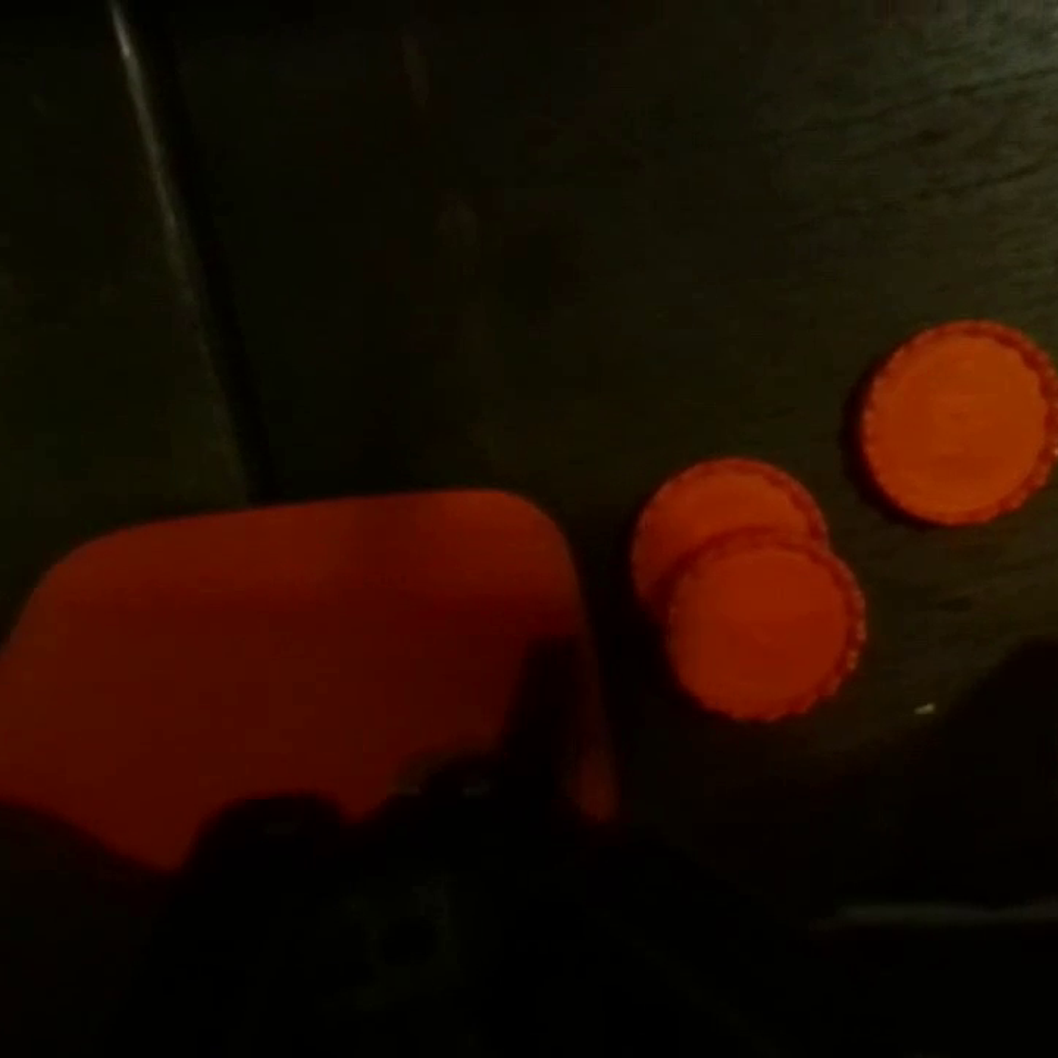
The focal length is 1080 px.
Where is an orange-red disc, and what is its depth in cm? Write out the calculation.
Position in the image: (966, 398)
Opposite edges: (929, 330), (998, 514)
Size in pixels = sqrt((998 - 929)**2 + (514 - 330)**2) = 197 px
Real size ~ 3.1 cm
Distance = focal length * real size / size in pixels = 1080 * 3.1 / 197 = 17.0 cm
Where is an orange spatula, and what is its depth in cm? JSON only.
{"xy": [279, 648], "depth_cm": 16.3}
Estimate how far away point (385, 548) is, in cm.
16.2
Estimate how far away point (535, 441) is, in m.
0.167
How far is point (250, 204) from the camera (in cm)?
15.6
